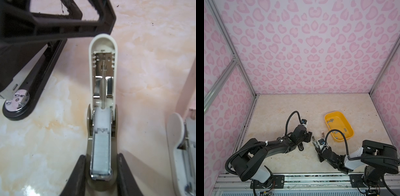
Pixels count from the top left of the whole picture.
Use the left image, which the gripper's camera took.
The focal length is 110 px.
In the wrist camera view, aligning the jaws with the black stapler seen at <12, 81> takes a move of 8.8 centimeters to the left and 5.2 centimeters up.
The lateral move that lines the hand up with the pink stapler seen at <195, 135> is 7.6 centimeters to the right.
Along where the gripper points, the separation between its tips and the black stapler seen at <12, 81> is 4.6 centimeters.
